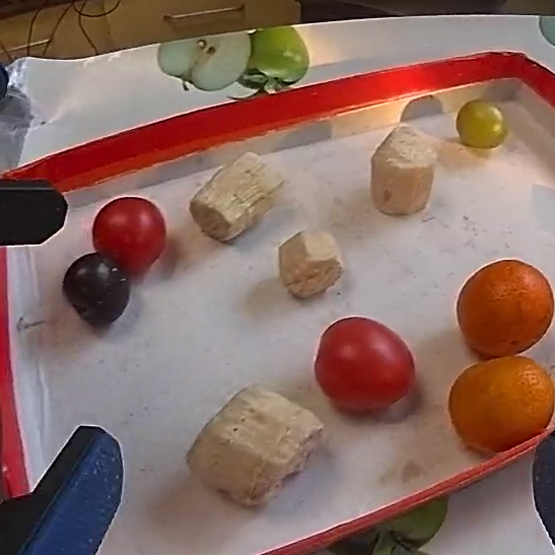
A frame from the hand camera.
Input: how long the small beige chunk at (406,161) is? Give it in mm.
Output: 41 mm, roughly.
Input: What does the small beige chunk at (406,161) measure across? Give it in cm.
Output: 2.7 cm
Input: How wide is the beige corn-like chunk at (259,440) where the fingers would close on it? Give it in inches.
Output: I'd estimate 1.1 in.
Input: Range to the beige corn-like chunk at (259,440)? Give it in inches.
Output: I'd say 6.9 in.
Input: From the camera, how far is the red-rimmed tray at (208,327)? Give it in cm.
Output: I'd estimate 24.1 cm.
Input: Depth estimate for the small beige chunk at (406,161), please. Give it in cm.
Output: Roughly 26.4 cm from the viewpoint.
